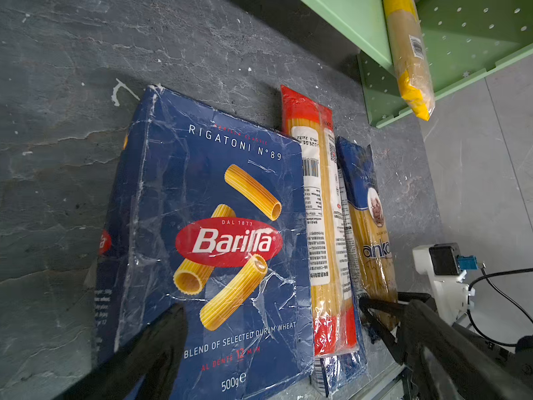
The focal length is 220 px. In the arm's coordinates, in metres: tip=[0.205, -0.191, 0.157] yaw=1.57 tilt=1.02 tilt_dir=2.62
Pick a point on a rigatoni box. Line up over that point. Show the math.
Rigatoni box: pixel (213, 224)
Going straight down, the gripper lands at: (216, 305)
Offset right in the image ≈ -0.009 m
Offset up in the image ≈ 0.052 m
Image right, in the arm's axes = (cos(yaw), sin(yaw)) = (cos(1.57), sin(1.57)) = (0.001, 1.000)
Image up, in the arm's axes = (-sin(yaw), cos(yaw)) = (-1.000, 0.001)
Move = offset right * image right + offset up * image up = -0.009 * (0.001, 1.000) + 0.052 * (-1.000, 0.001) = (-0.052, -0.009) m
New position = tip + move = (0.205, -0.191) + (-0.052, -0.009) = (0.153, -0.200) m
Length of the move = sqrt((-0.052)^2 + (-0.009)^2) = 0.053 m
Already lined up (within 0.02 m)? 0.053 >= 0.02, so no
